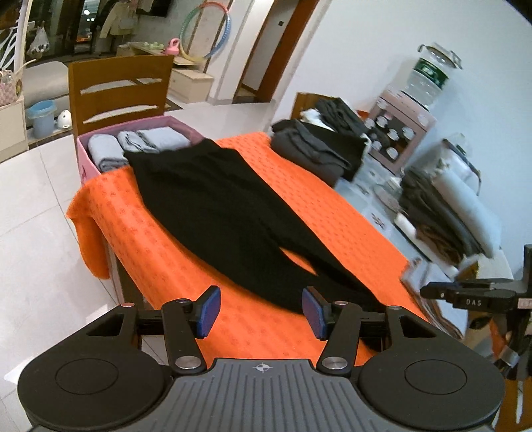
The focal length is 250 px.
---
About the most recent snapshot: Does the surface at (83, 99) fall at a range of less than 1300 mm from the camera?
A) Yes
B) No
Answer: A
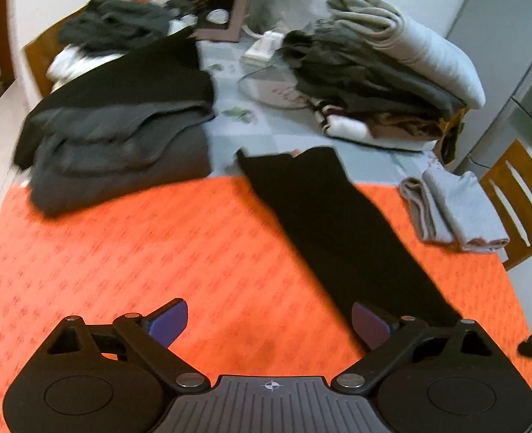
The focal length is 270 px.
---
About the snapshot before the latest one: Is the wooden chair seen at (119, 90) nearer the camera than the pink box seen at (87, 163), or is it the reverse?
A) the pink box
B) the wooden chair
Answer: A
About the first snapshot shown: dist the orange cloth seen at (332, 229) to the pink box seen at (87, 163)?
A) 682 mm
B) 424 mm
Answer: A
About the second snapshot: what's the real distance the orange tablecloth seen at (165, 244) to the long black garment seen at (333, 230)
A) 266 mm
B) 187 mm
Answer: B
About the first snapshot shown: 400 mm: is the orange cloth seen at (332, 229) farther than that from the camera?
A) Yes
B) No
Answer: A
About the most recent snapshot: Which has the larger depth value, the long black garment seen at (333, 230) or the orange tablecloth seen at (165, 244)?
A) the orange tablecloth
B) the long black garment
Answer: B
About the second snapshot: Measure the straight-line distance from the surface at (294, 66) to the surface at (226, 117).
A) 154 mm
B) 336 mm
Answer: A
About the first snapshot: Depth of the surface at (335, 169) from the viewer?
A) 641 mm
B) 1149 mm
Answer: A
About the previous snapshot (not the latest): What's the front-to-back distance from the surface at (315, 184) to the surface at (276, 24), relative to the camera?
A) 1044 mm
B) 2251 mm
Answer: B
